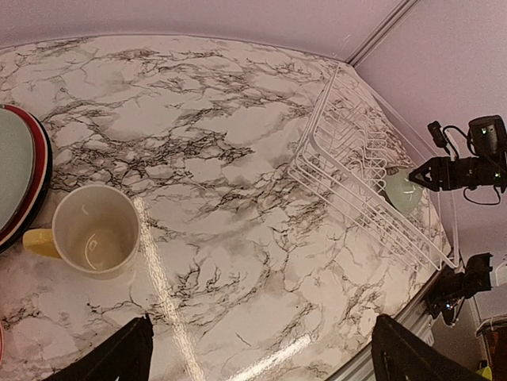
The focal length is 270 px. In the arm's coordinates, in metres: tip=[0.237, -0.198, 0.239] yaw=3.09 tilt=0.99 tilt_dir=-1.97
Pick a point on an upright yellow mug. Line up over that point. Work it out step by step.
Upright yellow mug: at (93, 230)
Spot straight below the gripper: (171, 324)
Gap right in the picture ≈ -0.104 m
Gap up in the picture ≈ 0.095 m
Picture right, in the arm's axes = (cos(yaw), sin(yaw)) = (cos(3.09), sin(3.09)) = (-0.999, 0.052)
Picture up, in the arm's axes = (-sin(yaw), cos(yaw)) = (-0.052, -0.999)
Move = gap right × picture right + gap up × picture up = -0.104 × (-0.999, 0.052) + 0.095 × (-0.052, -0.999) = (0.099, -0.100) m
New position = tip + move = (0.237, -0.198) + (0.099, -0.100) = (0.336, -0.298) m
Length of the move = √(0.099² + (-0.100)²) = 0.141 m
Lined up before the move (within 0.02 m)? 0.141 ≥ 0.02, so no
